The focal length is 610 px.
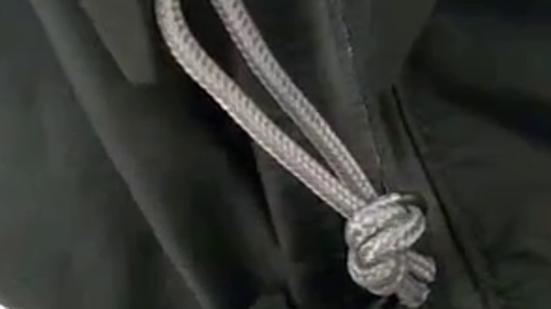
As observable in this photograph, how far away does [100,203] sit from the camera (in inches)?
4.44

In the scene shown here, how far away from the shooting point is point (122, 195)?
0.112 m

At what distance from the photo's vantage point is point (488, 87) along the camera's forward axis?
0.327 feet

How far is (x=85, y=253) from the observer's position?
0.373 feet

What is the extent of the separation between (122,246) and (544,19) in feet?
0.273

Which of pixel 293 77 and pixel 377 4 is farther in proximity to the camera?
pixel 293 77

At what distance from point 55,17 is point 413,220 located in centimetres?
6.8

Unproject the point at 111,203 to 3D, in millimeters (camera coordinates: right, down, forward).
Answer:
(-30, 9, 113)

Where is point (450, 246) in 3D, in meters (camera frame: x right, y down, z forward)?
(0.029, 0.015, 0.097)

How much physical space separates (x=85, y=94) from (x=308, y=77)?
40 millimetres

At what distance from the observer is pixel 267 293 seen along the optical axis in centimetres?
10.2

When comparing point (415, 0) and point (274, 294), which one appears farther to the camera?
point (274, 294)

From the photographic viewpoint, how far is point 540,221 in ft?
0.322

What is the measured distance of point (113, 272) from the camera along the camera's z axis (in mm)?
113

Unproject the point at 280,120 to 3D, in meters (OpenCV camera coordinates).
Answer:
(0.001, -0.005, 0.093)

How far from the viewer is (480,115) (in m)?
0.100

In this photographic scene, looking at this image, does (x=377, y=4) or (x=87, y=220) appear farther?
(x=87, y=220)

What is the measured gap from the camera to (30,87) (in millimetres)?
116

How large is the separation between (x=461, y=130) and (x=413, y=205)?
18mm
